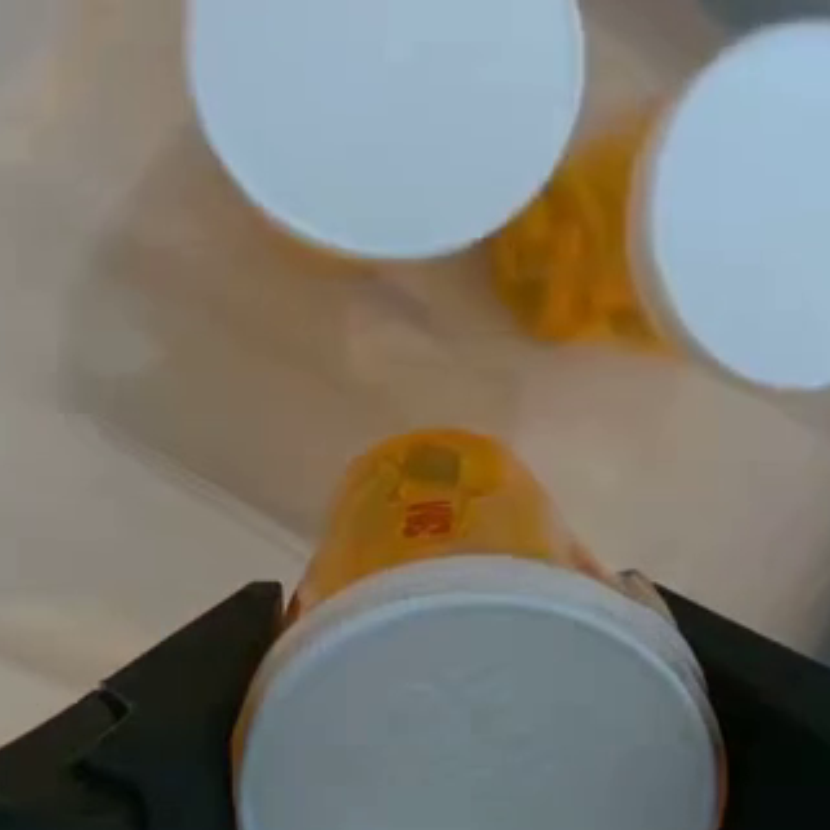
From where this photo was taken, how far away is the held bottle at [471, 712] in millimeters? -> approx. 71 millimetres
